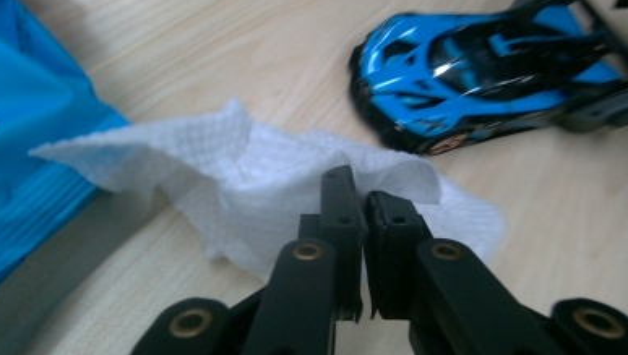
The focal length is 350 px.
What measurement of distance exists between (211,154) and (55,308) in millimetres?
68

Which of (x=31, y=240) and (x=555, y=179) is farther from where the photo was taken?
(x=555, y=179)

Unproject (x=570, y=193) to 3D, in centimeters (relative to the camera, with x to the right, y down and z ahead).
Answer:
(13.1, 0.8, 17.5)

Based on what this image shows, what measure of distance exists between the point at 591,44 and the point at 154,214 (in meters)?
0.223

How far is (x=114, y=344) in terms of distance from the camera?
0.112 m

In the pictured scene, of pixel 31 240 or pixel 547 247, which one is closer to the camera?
pixel 31 240

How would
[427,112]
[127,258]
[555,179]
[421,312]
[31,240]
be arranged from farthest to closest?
1. [555,179]
2. [427,112]
3. [127,258]
4. [31,240]
5. [421,312]

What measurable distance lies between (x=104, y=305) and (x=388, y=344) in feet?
0.321

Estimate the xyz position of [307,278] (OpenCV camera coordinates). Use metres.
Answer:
(-0.001, 0.018, 0.062)

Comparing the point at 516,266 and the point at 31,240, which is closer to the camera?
the point at 31,240

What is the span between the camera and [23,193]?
0.092 m

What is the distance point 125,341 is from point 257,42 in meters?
0.135

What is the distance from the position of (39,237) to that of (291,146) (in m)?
0.076

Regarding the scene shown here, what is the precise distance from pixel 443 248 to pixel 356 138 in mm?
95

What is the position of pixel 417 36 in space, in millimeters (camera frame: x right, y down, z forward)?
(49, -66, 163)

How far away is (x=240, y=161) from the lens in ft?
0.398

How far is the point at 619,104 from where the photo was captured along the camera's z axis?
6.55 inches

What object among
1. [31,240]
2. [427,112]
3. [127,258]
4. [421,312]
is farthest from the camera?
[427,112]

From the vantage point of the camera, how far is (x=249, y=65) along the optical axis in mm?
164

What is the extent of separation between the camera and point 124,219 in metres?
0.127

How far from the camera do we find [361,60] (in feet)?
0.533

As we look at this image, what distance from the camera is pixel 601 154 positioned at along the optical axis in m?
0.191

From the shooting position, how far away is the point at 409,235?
0.076 m
